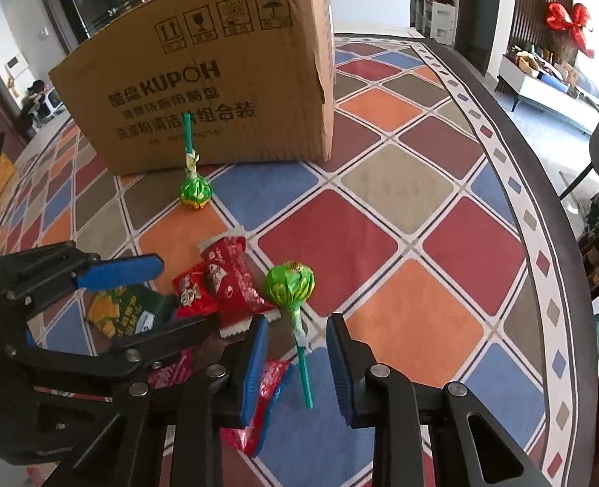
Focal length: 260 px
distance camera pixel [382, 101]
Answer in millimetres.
241 millimetres

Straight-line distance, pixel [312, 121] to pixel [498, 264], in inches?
6.2 inches

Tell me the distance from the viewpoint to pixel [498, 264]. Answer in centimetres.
13.9 centimetres

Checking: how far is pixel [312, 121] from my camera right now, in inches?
6.3 inches

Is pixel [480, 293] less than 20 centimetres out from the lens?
Yes

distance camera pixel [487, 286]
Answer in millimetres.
134 millimetres

